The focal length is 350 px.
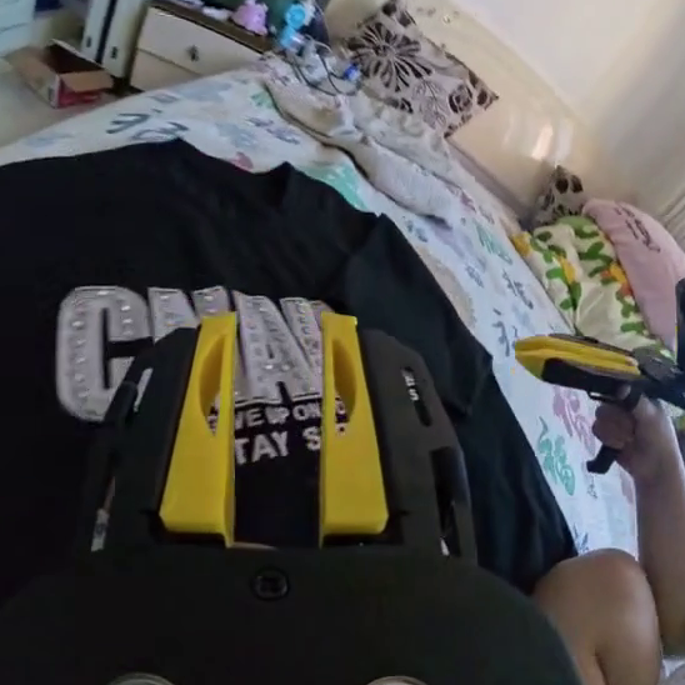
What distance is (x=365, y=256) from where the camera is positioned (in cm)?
49.0

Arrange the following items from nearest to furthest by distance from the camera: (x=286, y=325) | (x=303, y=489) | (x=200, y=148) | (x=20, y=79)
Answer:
1. (x=303, y=489)
2. (x=286, y=325)
3. (x=200, y=148)
4. (x=20, y=79)

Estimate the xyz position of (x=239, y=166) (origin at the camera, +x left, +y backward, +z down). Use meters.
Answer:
(0.146, -0.461, -0.258)

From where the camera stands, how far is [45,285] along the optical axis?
8.31 inches

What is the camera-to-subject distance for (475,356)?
0.50 metres

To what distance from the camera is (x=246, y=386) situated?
10.75 inches

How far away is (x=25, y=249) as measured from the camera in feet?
0.69

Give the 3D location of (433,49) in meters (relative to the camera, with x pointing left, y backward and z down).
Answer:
(-0.458, -1.194, -1.249)

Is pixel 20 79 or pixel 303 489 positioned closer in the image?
pixel 303 489

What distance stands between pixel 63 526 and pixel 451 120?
1795mm

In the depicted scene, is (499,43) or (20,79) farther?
(499,43)

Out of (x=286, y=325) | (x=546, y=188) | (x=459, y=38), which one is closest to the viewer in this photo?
(x=286, y=325)

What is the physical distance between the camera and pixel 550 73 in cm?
142.0

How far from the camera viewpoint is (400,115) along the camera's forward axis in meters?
1.19

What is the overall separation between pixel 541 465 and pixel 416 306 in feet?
1.04

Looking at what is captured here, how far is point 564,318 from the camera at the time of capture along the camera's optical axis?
113.0 cm

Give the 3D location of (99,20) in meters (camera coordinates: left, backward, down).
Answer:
(1.045, -0.896, -1.465)

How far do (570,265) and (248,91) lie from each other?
1297mm

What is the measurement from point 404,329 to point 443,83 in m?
1.40

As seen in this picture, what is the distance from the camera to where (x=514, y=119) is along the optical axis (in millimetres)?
1595

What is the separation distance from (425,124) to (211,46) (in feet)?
3.00

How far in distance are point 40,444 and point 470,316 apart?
0.63m
